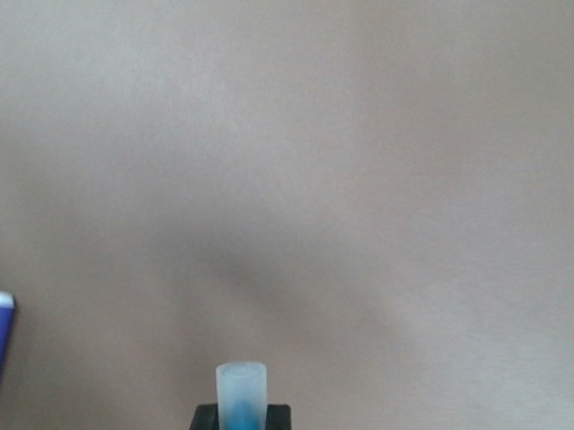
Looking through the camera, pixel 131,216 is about 35.5cm away.
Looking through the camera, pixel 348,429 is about 30.2cm away.
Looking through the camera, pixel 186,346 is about 33.0cm away.
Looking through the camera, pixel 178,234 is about 34.6cm away.
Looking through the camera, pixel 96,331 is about 34.4cm away.
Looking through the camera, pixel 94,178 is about 36.6cm away.
